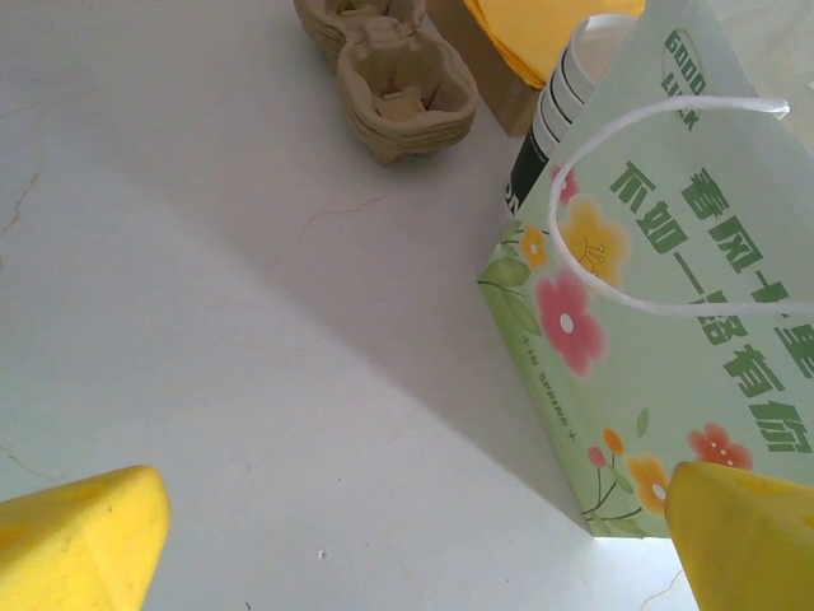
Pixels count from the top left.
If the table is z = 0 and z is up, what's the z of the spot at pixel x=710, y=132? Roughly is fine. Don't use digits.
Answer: Twenty-three centimetres
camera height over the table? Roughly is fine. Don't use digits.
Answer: Thirty-five centimetres
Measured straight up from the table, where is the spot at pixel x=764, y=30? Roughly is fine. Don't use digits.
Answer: Twenty-five centimetres
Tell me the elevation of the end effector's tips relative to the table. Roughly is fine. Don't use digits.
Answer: Twenty-five centimetres
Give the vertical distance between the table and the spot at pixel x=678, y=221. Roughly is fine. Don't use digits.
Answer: Twenty centimetres
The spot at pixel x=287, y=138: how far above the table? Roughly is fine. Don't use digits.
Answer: Zero centimetres
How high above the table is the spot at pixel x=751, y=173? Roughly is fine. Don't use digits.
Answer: Twenty-four centimetres
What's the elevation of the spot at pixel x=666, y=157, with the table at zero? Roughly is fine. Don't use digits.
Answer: Twenty-one centimetres
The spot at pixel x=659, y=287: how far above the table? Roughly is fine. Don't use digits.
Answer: Seventeen centimetres
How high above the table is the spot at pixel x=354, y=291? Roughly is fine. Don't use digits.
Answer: Zero centimetres
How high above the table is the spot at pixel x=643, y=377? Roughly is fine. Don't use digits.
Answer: Thirteen centimetres
